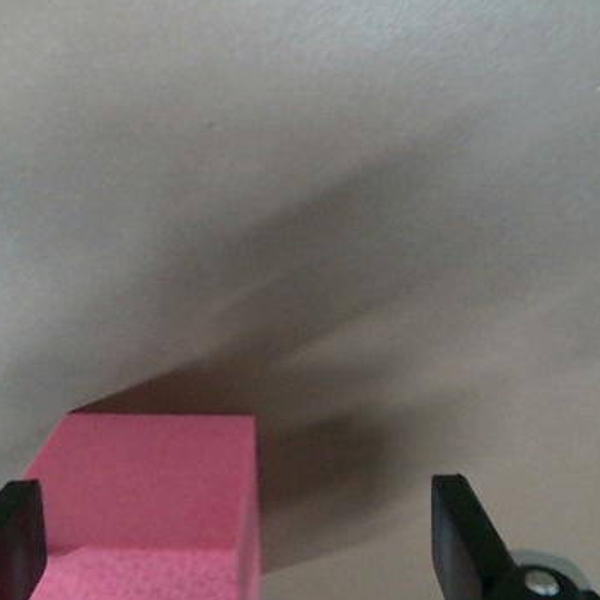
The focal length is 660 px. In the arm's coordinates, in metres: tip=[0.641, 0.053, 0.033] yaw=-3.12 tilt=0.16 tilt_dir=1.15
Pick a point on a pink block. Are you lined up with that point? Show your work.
Pink block: at (152, 527)
Spot straight below the gripper: (240, 484)
Gap right in the image ≈ -0.019 m
Gap up in the image ≈ -0.003 m
Image right, in the arm's axes = (cos(yaw), sin(yaw)) = (cos(-3.12), sin(-3.12)) = (-1.000, -0.022)
Image up, in the arm's axes = (-sin(yaw), cos(yaw)) = (0.022, -1.000)
Move = gap right × image right + gap up × image up = -0.019 × (-1.000, -0.022) + (-0.003) × (0.022, -1.000) = (0.019, 0.003) m
New position = tip + move = (0.641, 0.053) + (0.019, 0.003) = (0.660, 0.056) m
Length of the move = √(0.019² + 0.003²) = 0.019 m
Lined up (within 0.02 m)? 0.019 < 0.02, so yes
